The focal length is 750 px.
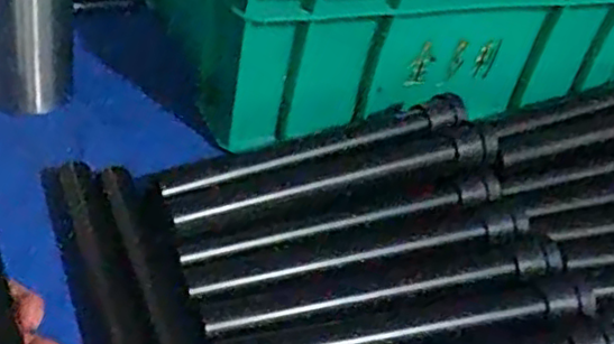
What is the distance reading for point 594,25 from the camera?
0.649 meters

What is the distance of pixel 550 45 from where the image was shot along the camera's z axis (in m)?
0.641

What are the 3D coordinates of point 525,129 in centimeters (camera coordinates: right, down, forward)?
(17.1, -3.4, 59.3)

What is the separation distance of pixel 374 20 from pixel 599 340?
0.261 metres

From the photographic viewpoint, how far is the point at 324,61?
0.553 m

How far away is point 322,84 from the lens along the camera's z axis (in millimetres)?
571

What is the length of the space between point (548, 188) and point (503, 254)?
3.95 inches

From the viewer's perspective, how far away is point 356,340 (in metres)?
0.433

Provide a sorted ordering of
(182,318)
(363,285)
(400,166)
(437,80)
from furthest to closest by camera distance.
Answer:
(437,80) > (400,166) > (363,285) > (182,318)

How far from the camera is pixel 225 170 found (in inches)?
19.34

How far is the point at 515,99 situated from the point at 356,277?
0.287m

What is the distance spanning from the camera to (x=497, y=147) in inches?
22.20

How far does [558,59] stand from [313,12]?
0.876 ft

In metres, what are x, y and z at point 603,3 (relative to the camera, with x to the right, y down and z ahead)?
(0.245, -0.139, 0.628)

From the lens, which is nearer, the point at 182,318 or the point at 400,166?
the point at 182,318

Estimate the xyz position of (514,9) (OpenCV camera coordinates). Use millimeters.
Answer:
(162, -127, 591)

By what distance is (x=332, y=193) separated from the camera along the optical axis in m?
0.502

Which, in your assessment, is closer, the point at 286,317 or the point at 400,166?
the point at 286,317

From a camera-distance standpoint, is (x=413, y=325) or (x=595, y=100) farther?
(x=595, y=100)

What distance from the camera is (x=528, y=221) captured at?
540 mm

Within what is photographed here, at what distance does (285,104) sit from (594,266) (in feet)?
0.815

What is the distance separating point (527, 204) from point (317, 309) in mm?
198

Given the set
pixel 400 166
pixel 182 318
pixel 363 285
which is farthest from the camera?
pixel 400 166
